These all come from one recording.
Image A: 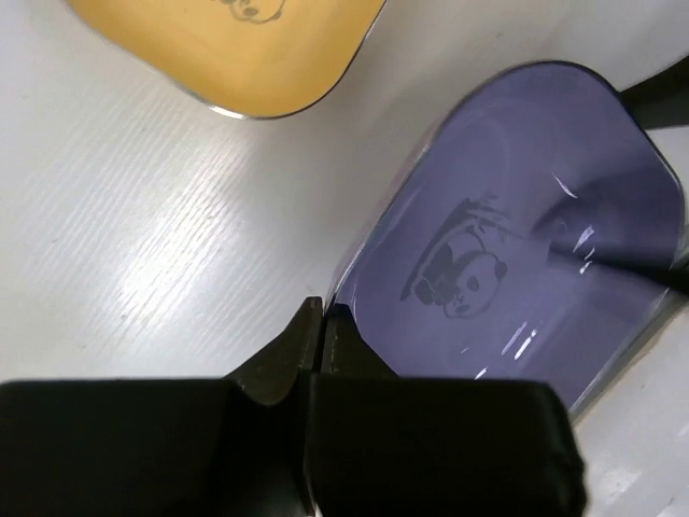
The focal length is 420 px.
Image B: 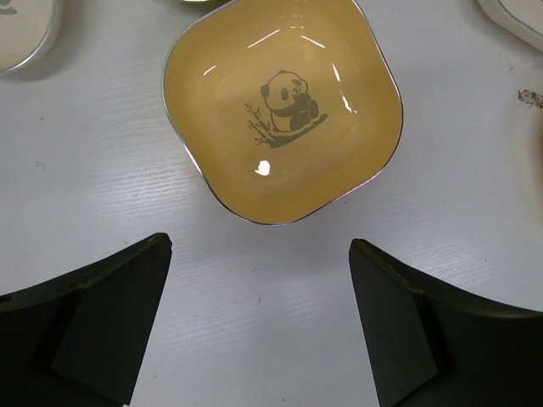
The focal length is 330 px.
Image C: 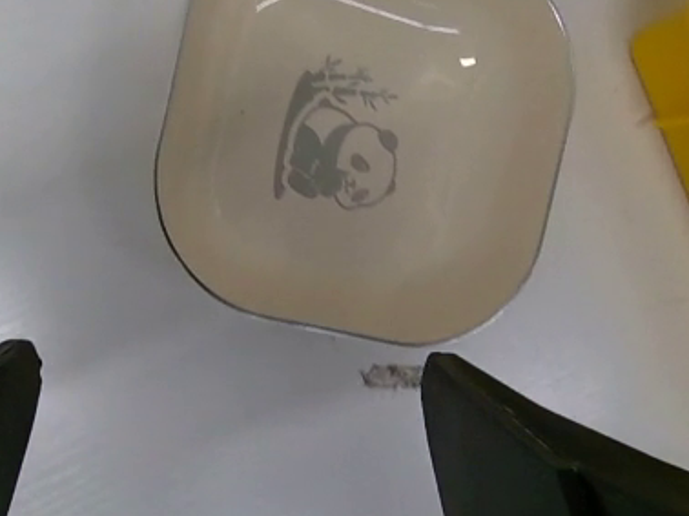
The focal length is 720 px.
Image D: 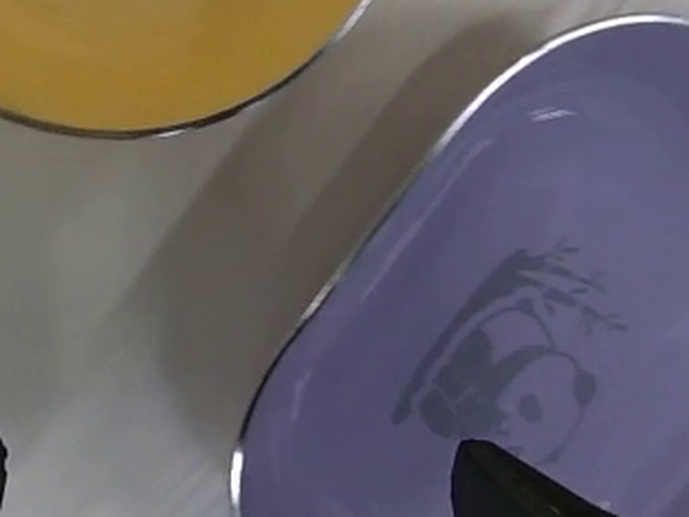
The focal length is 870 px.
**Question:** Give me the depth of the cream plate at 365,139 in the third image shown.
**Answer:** I'd say 28.6 cm.

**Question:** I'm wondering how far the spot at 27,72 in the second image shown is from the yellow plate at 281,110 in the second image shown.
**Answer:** approx 18.1 cm

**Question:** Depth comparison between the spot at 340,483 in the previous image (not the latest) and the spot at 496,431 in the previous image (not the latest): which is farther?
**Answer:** the spot at 340,483 in the previous image (not the latest)

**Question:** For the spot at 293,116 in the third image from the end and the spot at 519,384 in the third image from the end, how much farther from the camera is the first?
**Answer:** 20.1 cm behind.

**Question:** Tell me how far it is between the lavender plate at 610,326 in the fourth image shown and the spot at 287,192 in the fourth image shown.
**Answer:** approx 9.0 cm

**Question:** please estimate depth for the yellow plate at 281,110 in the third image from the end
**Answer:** Depth: 25.1 cm.

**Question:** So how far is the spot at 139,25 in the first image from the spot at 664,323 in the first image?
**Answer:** They're about 39.3 cm apart.

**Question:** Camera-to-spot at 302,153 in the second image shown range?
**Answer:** It's about 25.7 cm away.

